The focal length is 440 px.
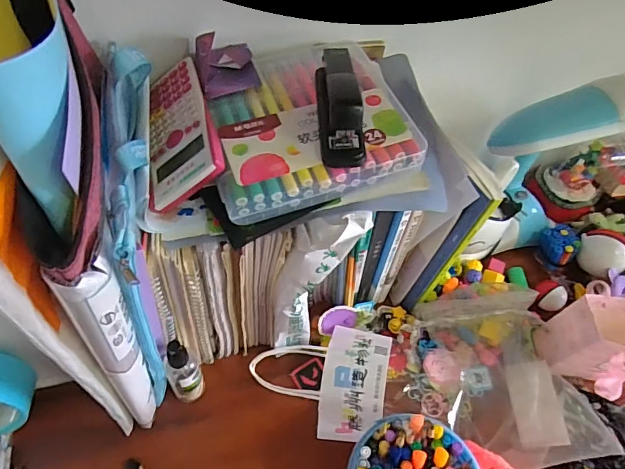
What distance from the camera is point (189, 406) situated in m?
0.569

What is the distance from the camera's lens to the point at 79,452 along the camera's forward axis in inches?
20.74

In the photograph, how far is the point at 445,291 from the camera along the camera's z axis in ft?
2.194

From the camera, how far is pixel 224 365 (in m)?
0.599

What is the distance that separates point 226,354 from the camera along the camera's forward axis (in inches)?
23.42

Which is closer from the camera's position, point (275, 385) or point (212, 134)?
point (212, 134)

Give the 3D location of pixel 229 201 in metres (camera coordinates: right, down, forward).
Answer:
(-0.070, -0.028, 0.374)

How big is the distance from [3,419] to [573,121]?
71.2 centimetres

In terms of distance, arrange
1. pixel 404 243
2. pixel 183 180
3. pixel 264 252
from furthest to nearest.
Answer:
pixel 404 243
pixel 264 252
pixel 183 180

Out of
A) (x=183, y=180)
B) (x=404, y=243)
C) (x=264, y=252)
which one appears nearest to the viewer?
(x=183, y=180)

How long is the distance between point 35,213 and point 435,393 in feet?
1.679

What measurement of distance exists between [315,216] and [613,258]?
0.535m

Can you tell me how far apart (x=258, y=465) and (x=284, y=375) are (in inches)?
4.42

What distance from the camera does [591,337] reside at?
543mm

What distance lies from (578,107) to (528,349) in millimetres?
356

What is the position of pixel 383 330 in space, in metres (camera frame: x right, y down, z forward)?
(0.102, 0.138, 0.639)

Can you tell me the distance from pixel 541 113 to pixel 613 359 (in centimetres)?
33.9

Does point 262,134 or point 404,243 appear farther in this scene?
point 404,243

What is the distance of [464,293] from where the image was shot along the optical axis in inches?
25.26

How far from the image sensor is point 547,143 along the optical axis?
40.4 centimetres

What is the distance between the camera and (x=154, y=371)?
1.579ft

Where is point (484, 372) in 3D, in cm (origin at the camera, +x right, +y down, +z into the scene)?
(23.8, 19.1, 61.5)
